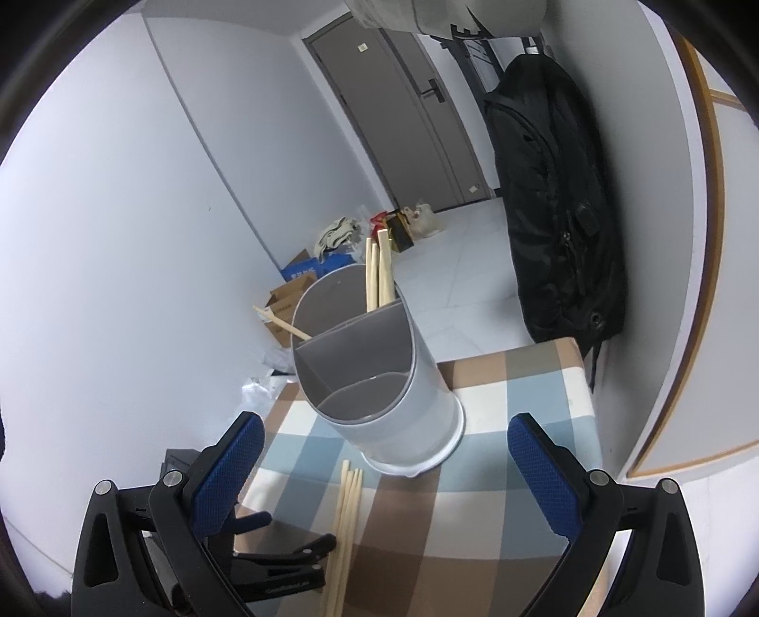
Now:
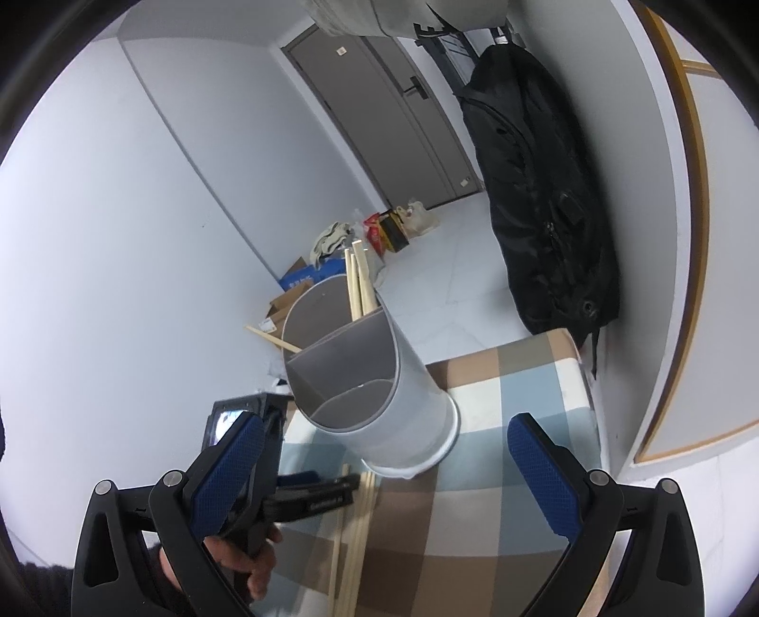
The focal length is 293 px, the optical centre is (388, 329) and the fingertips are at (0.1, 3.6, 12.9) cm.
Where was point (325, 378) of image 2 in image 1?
[334, 368]
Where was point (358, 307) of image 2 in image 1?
[374, 298]
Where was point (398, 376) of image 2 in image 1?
[413, 370]
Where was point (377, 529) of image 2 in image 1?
[376, 527]
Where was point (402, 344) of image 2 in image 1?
[418, 339]
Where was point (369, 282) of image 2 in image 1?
[389, 272]
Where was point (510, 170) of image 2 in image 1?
[533, 176]
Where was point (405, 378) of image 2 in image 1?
[419, 373]
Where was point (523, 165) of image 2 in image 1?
[546, 173]
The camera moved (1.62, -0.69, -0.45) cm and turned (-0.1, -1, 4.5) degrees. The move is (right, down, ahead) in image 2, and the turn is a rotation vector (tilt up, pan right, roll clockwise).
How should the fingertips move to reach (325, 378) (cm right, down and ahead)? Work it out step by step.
In image 1: (334, 368)
Lens distortion: small
Corrected for the turn = (334, 368) rotated by (0.1, 1, -4.5) degrees = (342, 371)
Shift in x = 342 - 325 = 17 px
Pixels from centre = 342 - 388 = -46 px
Depth = (focal length × move right - pixels from centre × move ahead) / shift = (293 × 1.62 - (-46) × (-0.45)) / 17 = (474.66 - 20.7) / 17 = 453.96 / 17 = 26.7 cm
Right of the camera = (x - centre x) × depth / focal length = (325 - 388) × 26.7 / 293 = -5.7 cm
Down from the camera = (y - centre y) × depth / focal length = (378 - 329) × 26.7 / 293 = 4.5 cm
From the fingertips = (right, down, depth) - fingertips = (-5.7, 4.5, 26.7) - (0.1, 3.6, 12.9) = (-5.8, 0.9, 13.8) cm
Is that point where the fingertips would close? no
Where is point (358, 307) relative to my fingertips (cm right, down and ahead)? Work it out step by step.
In image 1: (374, 298)
Lens distortion: small
Corrected for the turn = (374, 298) rotated by (0.1, 1, -4.5) degrees = (377, 298)
Shift in x = 377 - 358 = 19 px
Pixels from centre = 377 - 388 = -11 px
Depth = (focal length × move right - pixels from centre × move ahead) / shift = (293 × 1.62 - (-11) × (-0.45)) / 19 = (474.66 - 4.95) / 19 = 469.71 / 19 = 24.7 cm
Right of the camera = (x - centre x) × depth / focal length = (358 - 388) × 24.7 / 293 = -2.5 cm
Down from the camera = (y - centre y) × depth / focal length = (307 - 329) × 24.7 / 293 = -1.9 cm
From the fingertips = (right, down, depth) - fingertips = (-2.5, -1.9, 24.7) - (0.1, 3.6, 12.9) = (-2.6, -5.5, 11.8) cm
Is that point where the fingertips would close? no
